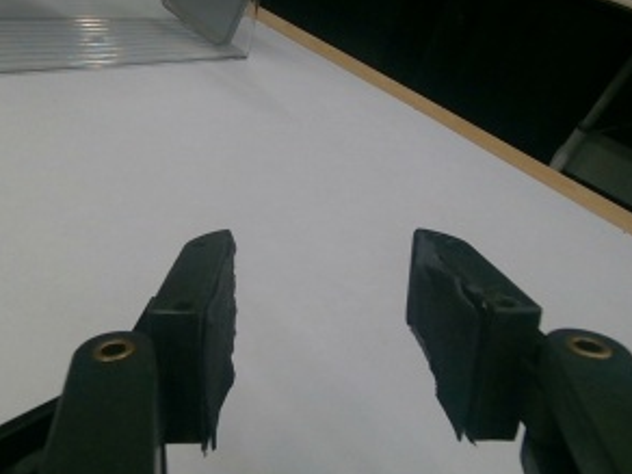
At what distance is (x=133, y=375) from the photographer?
0.060 m

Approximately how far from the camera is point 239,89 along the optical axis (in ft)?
1.236

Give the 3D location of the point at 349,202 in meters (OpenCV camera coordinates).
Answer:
(0.020, -0.022, 0.298)

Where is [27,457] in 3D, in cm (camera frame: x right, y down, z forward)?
(-3.8, 2.9, 5.8)

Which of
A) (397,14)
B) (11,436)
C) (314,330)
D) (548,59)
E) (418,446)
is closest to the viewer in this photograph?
(11,436)

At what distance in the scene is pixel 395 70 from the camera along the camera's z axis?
5.108 ft

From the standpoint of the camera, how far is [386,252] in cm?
26.9

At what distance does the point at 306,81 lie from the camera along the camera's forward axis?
431 mm

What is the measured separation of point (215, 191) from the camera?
0.267 meters

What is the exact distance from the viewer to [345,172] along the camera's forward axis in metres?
0.324

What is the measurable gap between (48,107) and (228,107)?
123 millimetres

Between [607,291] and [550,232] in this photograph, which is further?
[550,232]

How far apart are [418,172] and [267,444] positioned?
0.243m

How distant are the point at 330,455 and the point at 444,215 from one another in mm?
192

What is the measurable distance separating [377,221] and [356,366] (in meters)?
0.111

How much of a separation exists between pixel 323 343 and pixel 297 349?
0.013 metres

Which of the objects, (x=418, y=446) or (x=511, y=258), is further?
(x=511, y=258)

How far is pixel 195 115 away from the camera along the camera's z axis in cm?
32.8

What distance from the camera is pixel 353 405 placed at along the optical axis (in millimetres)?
187

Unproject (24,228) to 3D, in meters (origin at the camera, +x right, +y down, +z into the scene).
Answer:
(-0.134, -0.004, 0.206)

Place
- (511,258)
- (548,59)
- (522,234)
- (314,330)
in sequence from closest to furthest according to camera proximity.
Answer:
(314,330)
(511,258)
(522,234)
(548,59)

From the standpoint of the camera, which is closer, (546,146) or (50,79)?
(50,79)

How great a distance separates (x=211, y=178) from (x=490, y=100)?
201.3 cm
